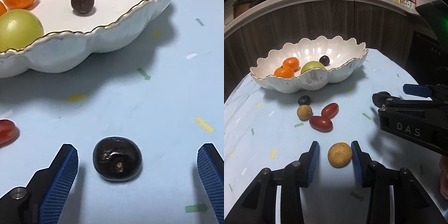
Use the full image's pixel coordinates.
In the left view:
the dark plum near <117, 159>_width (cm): 2.8
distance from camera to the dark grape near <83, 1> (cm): 23.1
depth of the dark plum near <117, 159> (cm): 12.3
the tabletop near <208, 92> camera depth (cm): 18.1
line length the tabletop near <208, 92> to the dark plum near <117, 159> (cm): 9.7
